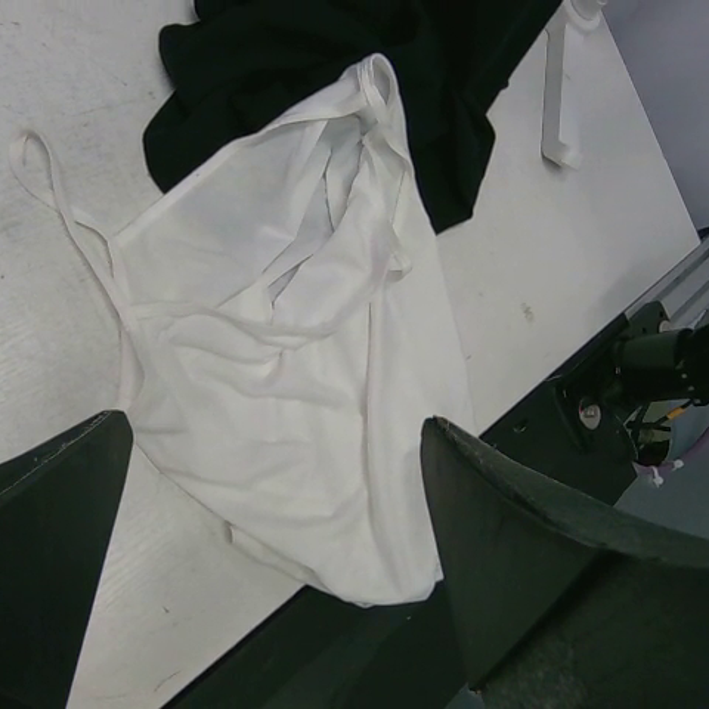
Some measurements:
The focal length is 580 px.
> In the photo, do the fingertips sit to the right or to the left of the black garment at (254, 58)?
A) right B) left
A) right
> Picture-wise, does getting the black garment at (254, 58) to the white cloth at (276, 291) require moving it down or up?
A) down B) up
A) down
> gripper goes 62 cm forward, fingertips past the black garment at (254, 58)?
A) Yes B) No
A) Yes
